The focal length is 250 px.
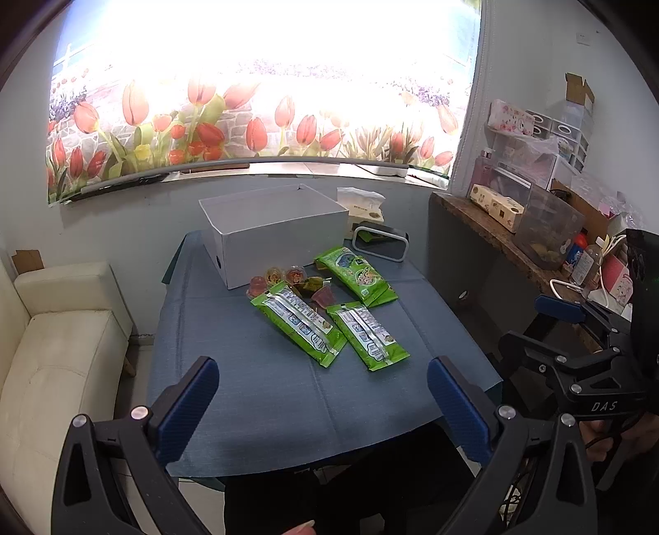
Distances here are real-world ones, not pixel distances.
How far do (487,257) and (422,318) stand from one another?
1.05m

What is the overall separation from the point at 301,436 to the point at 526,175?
1069mm

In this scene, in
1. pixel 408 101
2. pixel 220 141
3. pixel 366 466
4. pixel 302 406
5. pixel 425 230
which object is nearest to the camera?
pixel 302 406

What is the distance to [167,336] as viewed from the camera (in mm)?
355

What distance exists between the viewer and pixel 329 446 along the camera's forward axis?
267 mm

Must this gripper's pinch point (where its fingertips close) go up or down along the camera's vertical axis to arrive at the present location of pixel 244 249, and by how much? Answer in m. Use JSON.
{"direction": "up", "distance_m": 0.099}

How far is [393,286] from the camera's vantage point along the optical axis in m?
0.54

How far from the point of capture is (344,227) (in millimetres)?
560

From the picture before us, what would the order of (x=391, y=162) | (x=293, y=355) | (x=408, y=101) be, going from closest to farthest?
(x=293, y=355), (x=408, y=101), (x=391, y=162)

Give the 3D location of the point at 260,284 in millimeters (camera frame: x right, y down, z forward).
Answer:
(-119, -2, 450)

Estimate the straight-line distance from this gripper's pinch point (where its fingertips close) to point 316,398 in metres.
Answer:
0.22

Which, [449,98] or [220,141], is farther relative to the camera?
[449,98]

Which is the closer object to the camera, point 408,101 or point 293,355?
point 293,355

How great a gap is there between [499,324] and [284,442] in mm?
1464

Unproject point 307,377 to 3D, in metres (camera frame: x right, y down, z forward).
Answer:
(-0.026, 0.131, 0.344)

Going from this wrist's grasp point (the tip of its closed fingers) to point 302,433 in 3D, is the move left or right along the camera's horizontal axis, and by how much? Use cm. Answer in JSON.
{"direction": "left", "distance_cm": 2.8}

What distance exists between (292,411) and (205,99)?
719 millimetres

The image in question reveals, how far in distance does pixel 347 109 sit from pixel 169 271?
29.56 inches

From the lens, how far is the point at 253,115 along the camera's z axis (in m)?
0.55

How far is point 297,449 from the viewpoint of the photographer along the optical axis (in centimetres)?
25.8

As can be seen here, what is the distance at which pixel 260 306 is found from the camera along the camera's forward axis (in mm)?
373

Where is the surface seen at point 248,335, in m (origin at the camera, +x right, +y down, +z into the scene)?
(-0.123, 0.080, 0.388)

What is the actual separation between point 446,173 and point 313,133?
553 mm

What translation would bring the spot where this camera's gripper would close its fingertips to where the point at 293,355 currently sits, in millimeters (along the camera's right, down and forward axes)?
(-48, 72, 240)

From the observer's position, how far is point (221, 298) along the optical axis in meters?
0.44

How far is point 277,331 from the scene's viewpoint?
0.40m

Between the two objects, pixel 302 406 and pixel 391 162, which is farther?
pixel 391 162
